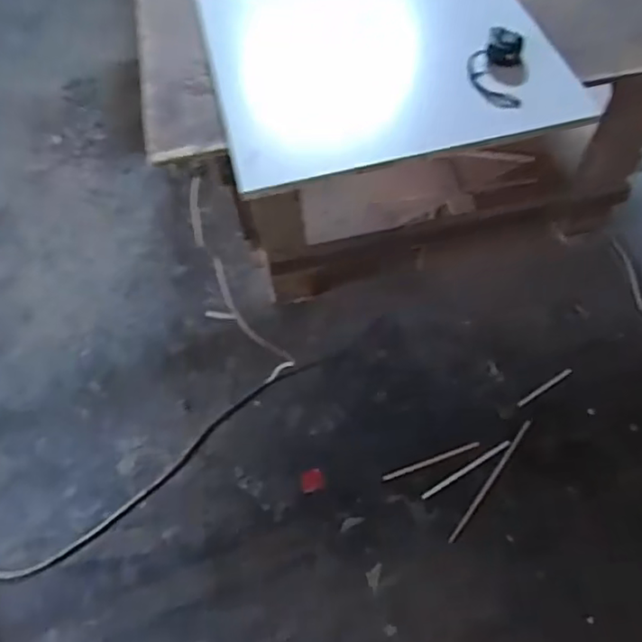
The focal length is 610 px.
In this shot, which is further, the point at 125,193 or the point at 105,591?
the point at 125,193

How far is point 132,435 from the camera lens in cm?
153.2

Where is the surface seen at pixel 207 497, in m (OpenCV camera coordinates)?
(-0.270, 0.420, 1.455)

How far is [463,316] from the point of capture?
1671 mm

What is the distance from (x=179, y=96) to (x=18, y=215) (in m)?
1.243

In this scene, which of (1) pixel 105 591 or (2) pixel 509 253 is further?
(2) pixel 509 253

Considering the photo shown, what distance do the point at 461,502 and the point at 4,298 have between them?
4.689 feet

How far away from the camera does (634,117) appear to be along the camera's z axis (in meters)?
1.457

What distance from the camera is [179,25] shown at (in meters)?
1.095

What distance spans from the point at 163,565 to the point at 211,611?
0.156 metres

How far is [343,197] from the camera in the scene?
6.557 ft

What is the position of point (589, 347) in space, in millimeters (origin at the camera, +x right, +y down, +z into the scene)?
(697, 69, 1587)

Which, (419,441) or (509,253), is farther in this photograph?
(509,253)

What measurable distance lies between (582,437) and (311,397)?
719mm

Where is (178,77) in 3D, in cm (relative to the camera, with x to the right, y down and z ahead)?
(-23.8, -40.9, 102.3)

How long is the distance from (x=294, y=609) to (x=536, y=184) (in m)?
1.303

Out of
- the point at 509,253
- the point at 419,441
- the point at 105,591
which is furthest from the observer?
the point at 509,253

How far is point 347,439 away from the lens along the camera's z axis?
1.474m

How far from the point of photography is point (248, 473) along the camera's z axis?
4.772 feet

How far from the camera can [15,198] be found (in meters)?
2.013

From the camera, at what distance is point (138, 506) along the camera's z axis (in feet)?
4.814

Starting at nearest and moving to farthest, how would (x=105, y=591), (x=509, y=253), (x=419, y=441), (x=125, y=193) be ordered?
(x=105, y=591), (x=419, y=441), (x=509, y=253), (x=125, y=193)

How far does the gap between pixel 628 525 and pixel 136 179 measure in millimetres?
1728
